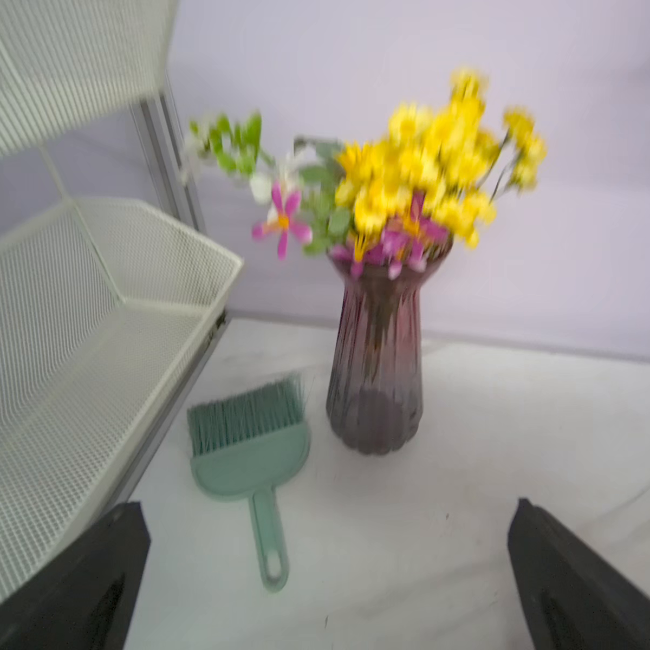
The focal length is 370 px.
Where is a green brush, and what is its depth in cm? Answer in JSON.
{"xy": [251, 434], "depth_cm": 39.1}
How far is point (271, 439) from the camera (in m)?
0.387
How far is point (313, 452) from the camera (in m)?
0.383
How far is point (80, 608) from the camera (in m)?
0.071
